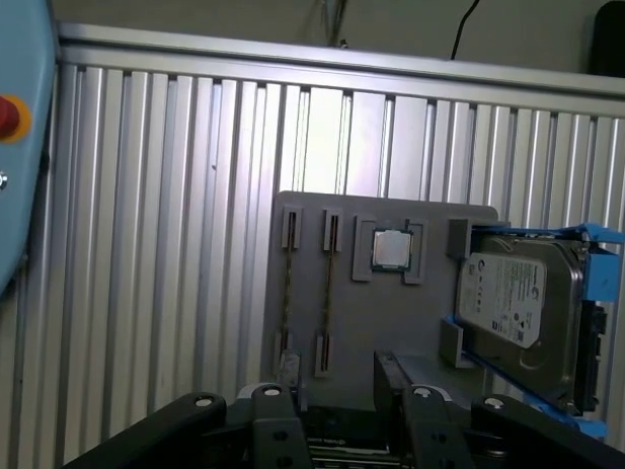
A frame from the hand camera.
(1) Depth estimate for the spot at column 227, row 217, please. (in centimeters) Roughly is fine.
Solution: 36 cm
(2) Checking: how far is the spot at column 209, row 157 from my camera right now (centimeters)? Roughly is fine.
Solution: 36 cm
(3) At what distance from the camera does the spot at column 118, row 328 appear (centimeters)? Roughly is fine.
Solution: 36 cm
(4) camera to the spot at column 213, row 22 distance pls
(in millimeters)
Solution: 1025 mm
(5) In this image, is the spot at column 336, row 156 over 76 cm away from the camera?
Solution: No
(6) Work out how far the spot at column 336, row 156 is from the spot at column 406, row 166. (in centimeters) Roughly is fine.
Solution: 7 cm
